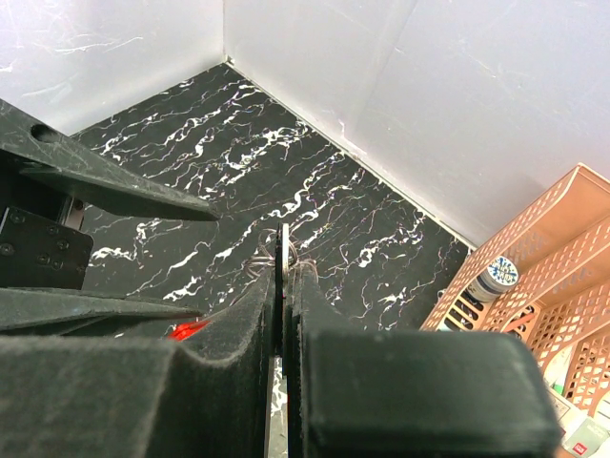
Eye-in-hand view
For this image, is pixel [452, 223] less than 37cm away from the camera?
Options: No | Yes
No
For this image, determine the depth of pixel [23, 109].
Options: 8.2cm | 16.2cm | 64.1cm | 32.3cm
64.1cm
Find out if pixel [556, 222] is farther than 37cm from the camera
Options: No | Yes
Yes
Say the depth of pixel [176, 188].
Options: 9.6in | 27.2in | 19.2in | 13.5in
27.2in
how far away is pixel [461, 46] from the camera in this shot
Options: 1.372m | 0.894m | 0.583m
0.583m
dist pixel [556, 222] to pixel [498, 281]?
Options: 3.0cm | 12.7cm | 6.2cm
12.7cm
